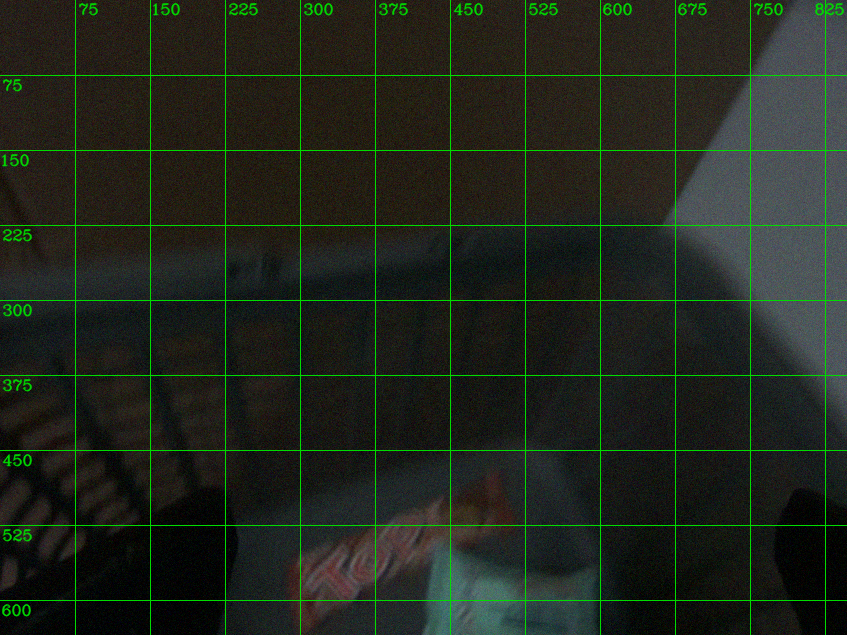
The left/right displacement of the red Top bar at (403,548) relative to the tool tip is 2.9 inches to the left.
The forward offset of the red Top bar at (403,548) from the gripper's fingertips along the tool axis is 9.5 inches.
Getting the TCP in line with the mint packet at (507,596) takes 0.2 inches to the right and 11.7 inches down.
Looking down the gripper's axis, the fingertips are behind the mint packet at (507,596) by 8.5 inches.
